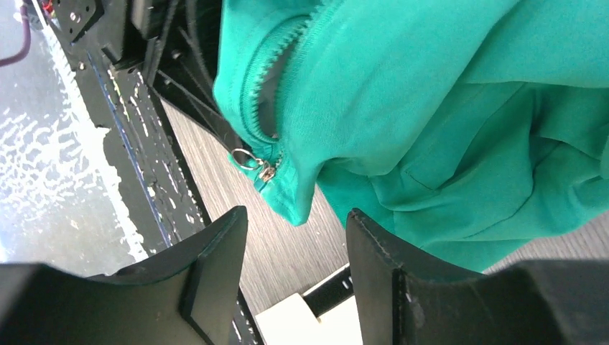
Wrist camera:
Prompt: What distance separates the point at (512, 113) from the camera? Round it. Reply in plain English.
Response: The camera is separated from the point at (512, 113) by 19 centimeters.

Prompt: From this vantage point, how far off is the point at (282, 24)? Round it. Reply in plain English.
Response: The point at (282, 24) sits 13 centimeters from the camera.

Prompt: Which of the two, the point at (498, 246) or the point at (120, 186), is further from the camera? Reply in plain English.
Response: Seen from the camera, of the point at (498, 246) and the point at (120, 186) the further one is the point at (120, 186).

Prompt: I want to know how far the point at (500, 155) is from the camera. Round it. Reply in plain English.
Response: From the lens, the point at (500, 155) is about 19 centimeters away.

